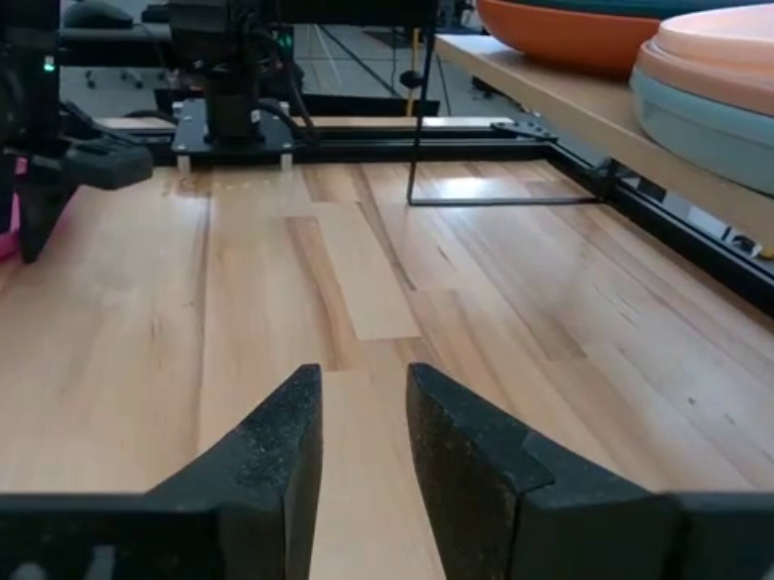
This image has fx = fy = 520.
[request] In the image, should the blue plate at <773, 153> move up or down to reach the orange plate at <579, 41>?
[reply] up
[request] Depth from the camera, the orange plate at <579, 41> as reference: is the blue plate at <773, 153> closer or farther?
[reply] closer
[request] From the camera's view, does the gripper sit left or right of the orange plate at <579, 41>?
[reply] left
[request] Quick one: is the blue plate at <773, 153> right or left of the gripper in the frame?
[reply] right
